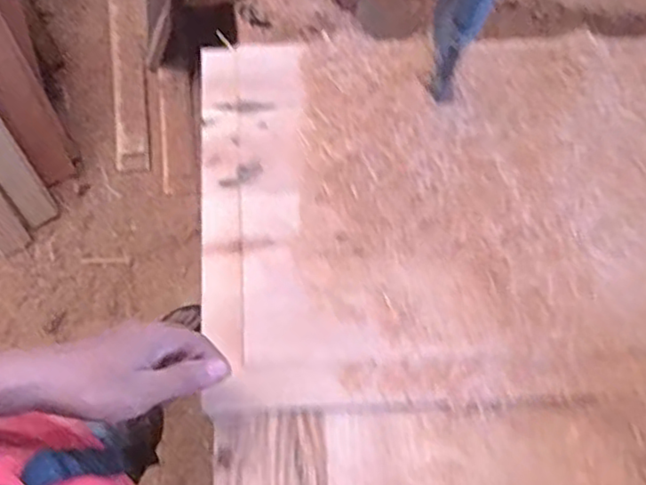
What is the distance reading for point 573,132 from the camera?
28.92 inches

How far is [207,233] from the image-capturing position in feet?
2.209

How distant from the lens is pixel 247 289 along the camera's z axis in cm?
64.7

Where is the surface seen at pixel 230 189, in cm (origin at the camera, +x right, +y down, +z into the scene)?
(-9.7, -5.6, 69.1)

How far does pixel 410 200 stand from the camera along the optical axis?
2.248 ft

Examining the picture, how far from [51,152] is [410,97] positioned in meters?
1.134

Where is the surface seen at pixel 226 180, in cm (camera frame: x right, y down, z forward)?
(-10.2, -6.6, 69.4)

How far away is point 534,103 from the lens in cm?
74.8

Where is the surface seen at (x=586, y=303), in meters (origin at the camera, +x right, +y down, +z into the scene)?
(0.256, 0.059, 0.667)

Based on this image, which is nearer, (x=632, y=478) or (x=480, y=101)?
(x=632, y=478)

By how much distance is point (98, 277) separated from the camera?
1.573 m

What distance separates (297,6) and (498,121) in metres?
0.400

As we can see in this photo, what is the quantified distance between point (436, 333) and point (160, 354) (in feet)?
0.936

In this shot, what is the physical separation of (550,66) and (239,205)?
1.268 feet

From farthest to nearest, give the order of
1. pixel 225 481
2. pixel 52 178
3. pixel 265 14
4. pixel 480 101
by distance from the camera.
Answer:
1. pixel 52 178
2. pixel 265 14
3. pixel 480 101
4. pixel 225 481

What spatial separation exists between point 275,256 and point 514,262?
23.6 cm

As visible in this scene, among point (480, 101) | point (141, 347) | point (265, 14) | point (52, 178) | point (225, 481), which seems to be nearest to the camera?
point (141, 347)

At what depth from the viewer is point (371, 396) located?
0.623 meters

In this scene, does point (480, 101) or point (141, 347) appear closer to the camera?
point (141, 347)

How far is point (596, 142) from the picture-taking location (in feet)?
2.410

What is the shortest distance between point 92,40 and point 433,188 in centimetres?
148.4

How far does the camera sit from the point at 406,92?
73.0 cm
